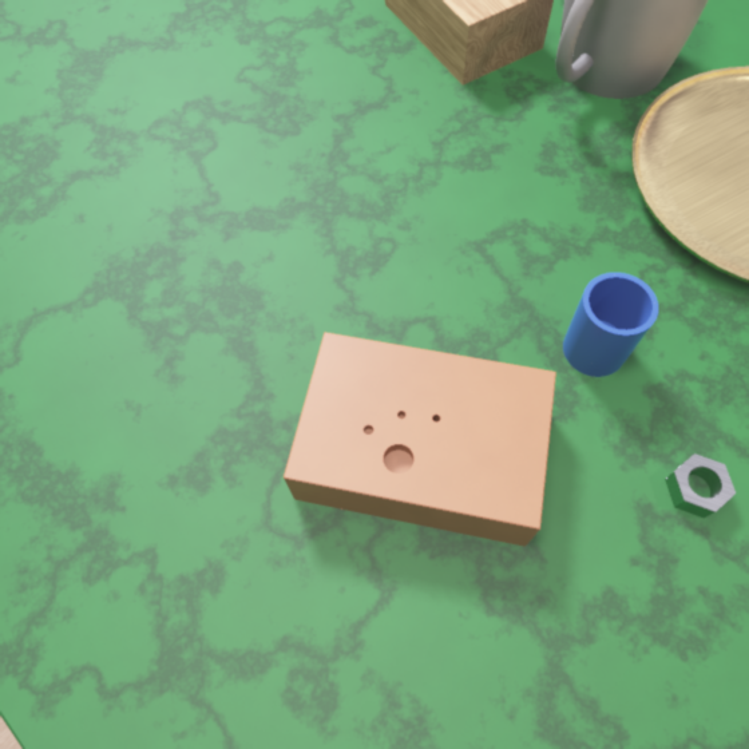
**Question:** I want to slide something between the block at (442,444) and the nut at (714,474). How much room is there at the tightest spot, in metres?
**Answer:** 0.066 m

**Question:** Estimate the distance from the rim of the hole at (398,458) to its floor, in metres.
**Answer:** 0.009 m

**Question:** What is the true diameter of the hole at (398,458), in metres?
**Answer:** 0.015 m

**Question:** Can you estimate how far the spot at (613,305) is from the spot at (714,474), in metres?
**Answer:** 0.100 m

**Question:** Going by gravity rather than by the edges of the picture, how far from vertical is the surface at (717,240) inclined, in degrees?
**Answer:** 87°

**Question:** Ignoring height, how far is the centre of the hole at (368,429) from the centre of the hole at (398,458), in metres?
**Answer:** 0.020 m

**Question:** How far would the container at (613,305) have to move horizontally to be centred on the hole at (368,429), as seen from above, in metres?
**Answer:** 0.141 m

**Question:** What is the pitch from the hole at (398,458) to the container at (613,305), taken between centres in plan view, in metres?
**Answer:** 0.136 m

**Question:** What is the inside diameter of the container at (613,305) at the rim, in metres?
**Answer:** 0.031 m

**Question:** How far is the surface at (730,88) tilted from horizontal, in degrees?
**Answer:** 21°

